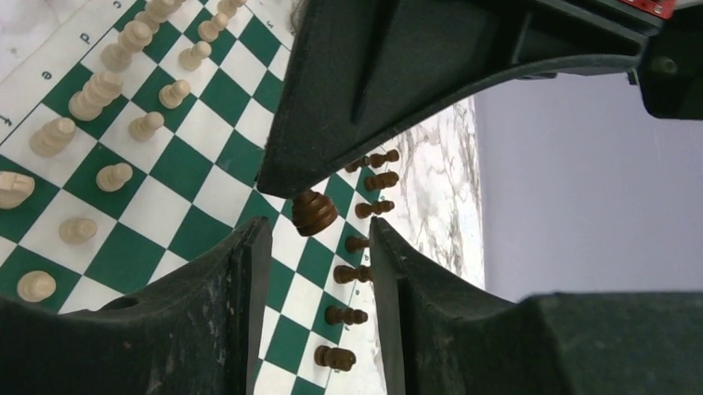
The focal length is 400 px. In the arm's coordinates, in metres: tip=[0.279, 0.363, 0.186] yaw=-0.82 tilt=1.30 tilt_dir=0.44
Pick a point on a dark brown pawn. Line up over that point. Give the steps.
Dark brown pawn: at (315, 213)
Spot straight below the gripper: (134, 255)
Error right in the picture ≈ -0.011 m (measured parallel to the ground, though from here the point appears right of the landing spot)
Error up in the picture ≈ 0.002 m
Picture right, in the arm's axes = (cos(yaw), sin(yaw)) = (cos(-0.82), sin(-0.82)) = (0.682, -0.731)
Picture up, in the arm's axes = (-sin(yaw), cos(yaw)) = (0.731, 0.682)
Move = error right * picture right + error up * picture up = -0.011 * (0.682, -0.731) + 0.002 * (0.731, 0.682) = (-0.006, 0.009) m
New position = tip + move = (0.279, 0.363) + (-0.006, 0.009) = (0.273, 0.372) m
Length of the move = sqrt((-0.006)^2 + 0.009^2) = 0.011 m
Lined up already (within 0.02 m)? 0.011 < 0.02, so yes
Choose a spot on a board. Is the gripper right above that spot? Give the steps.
Board: at (189, 195)
Spot straight below the gripper: (134, 255)
Error right in the picture ≈ 0.032 m
Error up in the picture ≈ 0.045 m
Picture right, in the arm's axes = (cos(yaw), sin(yaw)) = (cos(-0.82), sin(-0.82)) = (0.682, -0.731)
Picture up, in the arm's axes = (-sin(yaw), cos(yaw)) = (0.731, 0.682)
Move = error right * picture right + error up * picture up = 0.032 * (0.682, -0.731) + 0.045 * (0.731, 0.682) = (0.055, 0.007) m
New position = tip + move = (0.279, 0.363) + (0.055, 0.007) = (0.334, 0.370) m
Length of the move = sqrt(0.055^2 + 0.007^2) = 0.055 m
Lined up (within 0.02 m)? 0.055 >= 0.02, so no
